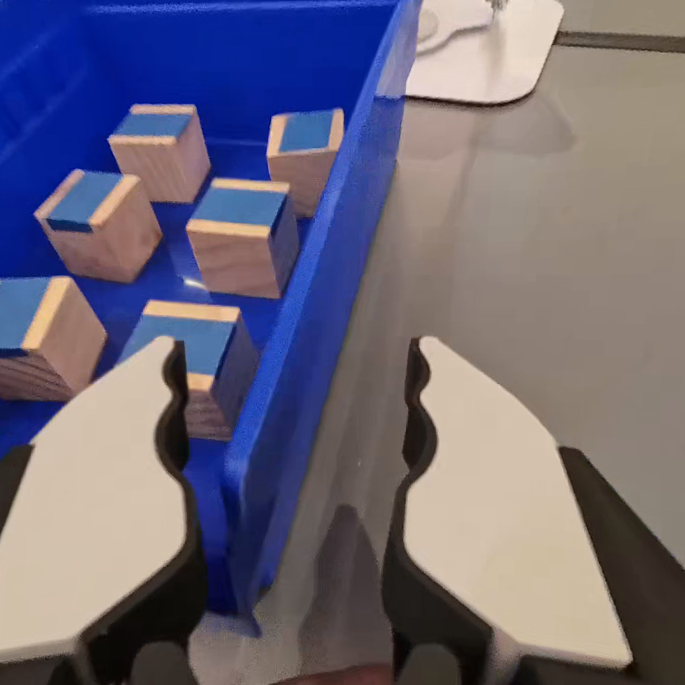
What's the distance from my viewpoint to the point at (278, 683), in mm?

152 millimeters from the camera.

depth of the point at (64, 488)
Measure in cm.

Close to 7.6 centimeters.

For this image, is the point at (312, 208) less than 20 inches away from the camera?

Yes.

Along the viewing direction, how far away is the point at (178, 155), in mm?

The camera is 287 millimeters from the point at (178, 155).

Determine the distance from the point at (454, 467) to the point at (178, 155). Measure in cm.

~25.9 centimeters

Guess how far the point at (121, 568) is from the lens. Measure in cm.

The depth is 6.5 centimeters.

